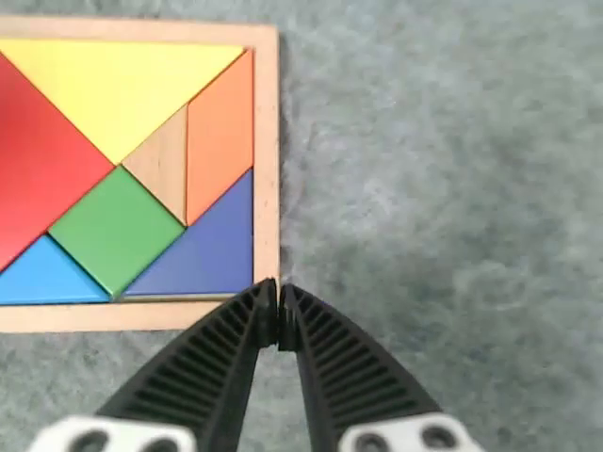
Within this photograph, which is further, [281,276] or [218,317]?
[281,276]

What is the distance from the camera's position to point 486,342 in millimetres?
175

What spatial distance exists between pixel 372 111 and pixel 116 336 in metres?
0.137

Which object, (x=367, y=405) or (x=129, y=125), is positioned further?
(x=129, y=125)

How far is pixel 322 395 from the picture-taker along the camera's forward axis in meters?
0.085

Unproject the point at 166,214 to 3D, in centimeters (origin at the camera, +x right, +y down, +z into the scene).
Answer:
(-4.9, -0.3, 16.1)

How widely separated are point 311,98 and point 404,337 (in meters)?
0.106

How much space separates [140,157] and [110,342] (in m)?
0.071

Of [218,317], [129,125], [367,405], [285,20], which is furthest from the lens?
[285,20]

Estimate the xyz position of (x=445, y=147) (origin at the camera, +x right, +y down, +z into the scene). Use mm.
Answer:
(64, -32, 184)

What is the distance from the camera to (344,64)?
0.184m

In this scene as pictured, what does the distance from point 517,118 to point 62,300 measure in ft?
0.649

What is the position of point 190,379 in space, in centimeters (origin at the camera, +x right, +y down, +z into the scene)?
(-2.1, 3.2, 8.7)

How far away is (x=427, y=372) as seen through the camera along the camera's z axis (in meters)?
0.172

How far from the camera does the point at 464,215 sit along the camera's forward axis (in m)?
0.181

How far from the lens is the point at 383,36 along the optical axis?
0.187 meters

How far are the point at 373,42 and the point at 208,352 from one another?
149mm

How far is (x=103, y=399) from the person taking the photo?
16.0 centimetres

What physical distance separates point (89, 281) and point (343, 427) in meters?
0.115

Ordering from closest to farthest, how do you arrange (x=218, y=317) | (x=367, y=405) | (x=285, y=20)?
(x=367, y=405) < (x=218, y=317) < (x=285, y=20)

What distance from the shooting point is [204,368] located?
9.1 centimetres

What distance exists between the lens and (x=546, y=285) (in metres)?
0.180
